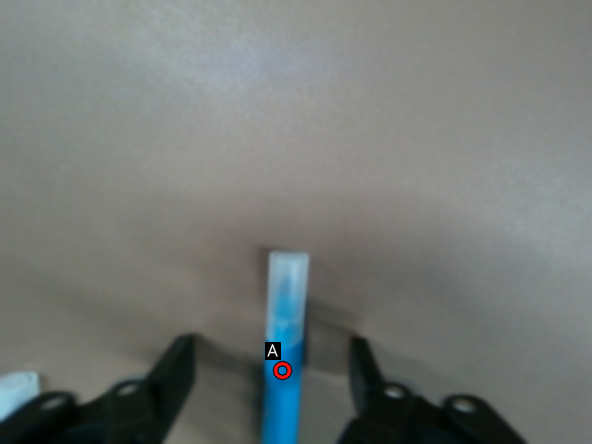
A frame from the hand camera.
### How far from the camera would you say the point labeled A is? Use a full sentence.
From where the picture was taken, the point labeled A is about 5.7 in away.

